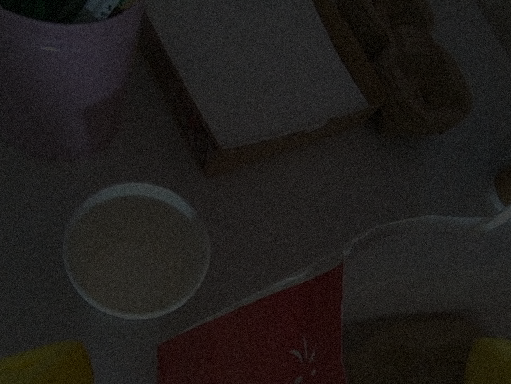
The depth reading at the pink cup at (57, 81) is 27.7 centimetres.
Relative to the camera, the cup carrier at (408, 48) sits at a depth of 47.3 centimetres.
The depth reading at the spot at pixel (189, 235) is 30.1 centimetres.
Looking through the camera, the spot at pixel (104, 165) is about 37.7 centimetres away.
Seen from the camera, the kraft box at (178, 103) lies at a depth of 39.6 centimetres.
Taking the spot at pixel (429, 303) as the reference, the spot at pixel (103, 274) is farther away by 7.1 centimetres.
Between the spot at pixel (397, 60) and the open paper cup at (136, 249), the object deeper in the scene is the spot at pixel (397, 60).
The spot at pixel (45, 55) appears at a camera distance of 25.4 centimetres.
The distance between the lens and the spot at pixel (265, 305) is 15.6 centimetres.
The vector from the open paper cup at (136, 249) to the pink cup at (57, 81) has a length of 14.4 centimetres.
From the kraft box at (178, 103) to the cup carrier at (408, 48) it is 26.4 centimetres.
